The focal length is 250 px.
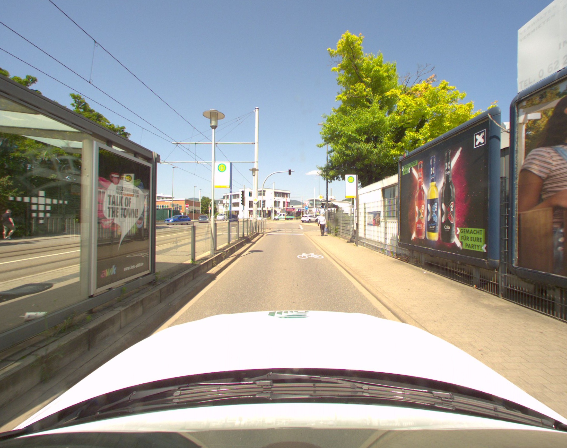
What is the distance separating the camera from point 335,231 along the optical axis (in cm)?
1834

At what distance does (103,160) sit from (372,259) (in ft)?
24.7

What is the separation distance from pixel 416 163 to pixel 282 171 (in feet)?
66.8

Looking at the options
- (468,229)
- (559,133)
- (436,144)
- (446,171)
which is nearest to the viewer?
(559,133)

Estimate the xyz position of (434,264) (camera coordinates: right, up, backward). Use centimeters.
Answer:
(436, -114, -719)

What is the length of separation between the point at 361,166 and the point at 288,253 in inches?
346

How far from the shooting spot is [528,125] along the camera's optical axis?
3.72 meters

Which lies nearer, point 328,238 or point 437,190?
point 437,190

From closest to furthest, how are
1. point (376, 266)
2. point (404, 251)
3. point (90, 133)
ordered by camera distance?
point (90, 133), point (376, 266), point (404, 251)

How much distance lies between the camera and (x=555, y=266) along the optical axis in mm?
3349

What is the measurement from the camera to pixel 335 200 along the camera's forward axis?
2547 cm

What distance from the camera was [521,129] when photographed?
3.82 m

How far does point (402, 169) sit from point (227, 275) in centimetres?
614

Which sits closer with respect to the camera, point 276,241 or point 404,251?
point 404,251

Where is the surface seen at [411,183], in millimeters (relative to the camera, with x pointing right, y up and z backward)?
(3719, 1170, -7178)

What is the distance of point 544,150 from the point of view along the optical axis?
11.4ft

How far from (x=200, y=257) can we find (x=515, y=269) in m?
6.74

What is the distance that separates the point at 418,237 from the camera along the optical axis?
6.82 metres

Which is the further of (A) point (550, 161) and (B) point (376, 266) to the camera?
(B) point (376, 266)

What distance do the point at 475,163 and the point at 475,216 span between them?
1.01m

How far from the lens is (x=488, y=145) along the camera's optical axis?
4.35 m

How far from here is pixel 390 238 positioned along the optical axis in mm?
10043

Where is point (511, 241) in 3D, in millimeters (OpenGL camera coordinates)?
(3619, -271, -3941)
